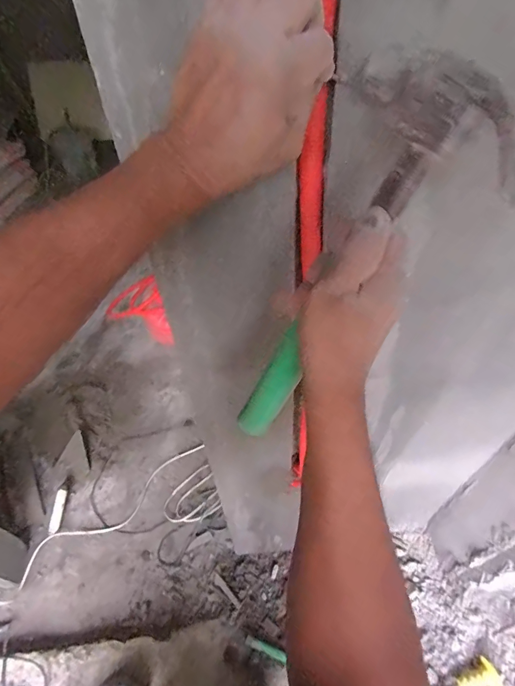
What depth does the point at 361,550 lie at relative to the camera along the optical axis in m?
0.243

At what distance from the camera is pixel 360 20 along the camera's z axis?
0.249 m

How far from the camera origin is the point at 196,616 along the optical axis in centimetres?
114.3

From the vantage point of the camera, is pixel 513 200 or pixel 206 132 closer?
pixel 206 132

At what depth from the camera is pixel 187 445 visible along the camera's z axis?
57.07 inches

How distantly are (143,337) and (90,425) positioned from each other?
1.592ft

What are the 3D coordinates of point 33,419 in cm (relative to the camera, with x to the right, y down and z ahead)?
(-91.5, 31.1, 153.7)

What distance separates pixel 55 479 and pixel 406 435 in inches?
49.68

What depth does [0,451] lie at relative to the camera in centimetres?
144.6

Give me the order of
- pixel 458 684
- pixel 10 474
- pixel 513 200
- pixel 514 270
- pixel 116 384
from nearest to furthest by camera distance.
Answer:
pixel 513 200 → pixel 514 270 → pixel 458 684 → pixel 10 474 → pixel 116 384

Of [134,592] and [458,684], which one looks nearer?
[458,684]

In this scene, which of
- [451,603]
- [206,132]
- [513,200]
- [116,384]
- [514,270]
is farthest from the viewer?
[116,384]

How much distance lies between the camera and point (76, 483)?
4.536 feet

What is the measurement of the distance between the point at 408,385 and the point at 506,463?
39.6 cm

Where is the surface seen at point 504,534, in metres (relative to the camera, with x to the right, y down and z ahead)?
(0.529, 0.411, 0.816)

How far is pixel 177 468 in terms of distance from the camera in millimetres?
1419

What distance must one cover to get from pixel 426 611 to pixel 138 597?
0.853 meters

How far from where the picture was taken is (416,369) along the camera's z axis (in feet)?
1.824

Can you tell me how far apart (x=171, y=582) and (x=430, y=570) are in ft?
2.593

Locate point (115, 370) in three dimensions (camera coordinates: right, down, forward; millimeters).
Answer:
(-648, 128, 1715)

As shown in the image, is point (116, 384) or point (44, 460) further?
point (116, 384)

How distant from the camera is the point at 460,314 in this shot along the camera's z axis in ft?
1.585

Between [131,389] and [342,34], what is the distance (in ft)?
5.208
